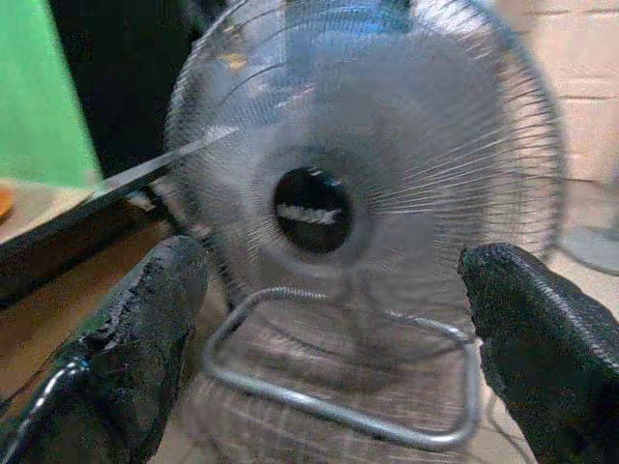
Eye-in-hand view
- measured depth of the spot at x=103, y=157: 19.3 inches
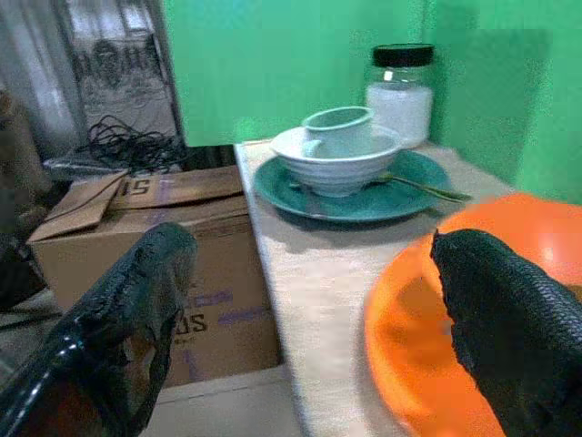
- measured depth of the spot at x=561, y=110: 14.4 inches
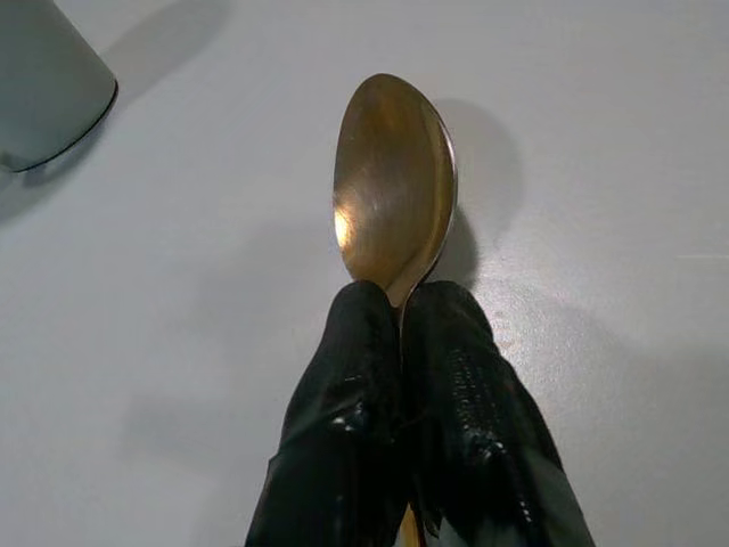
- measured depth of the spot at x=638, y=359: 3.9 inches
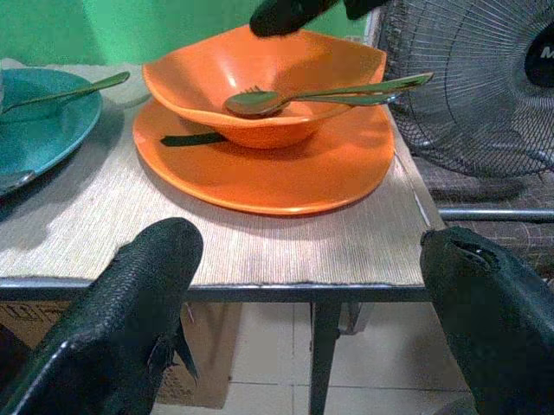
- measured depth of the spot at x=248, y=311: 33.9 inches
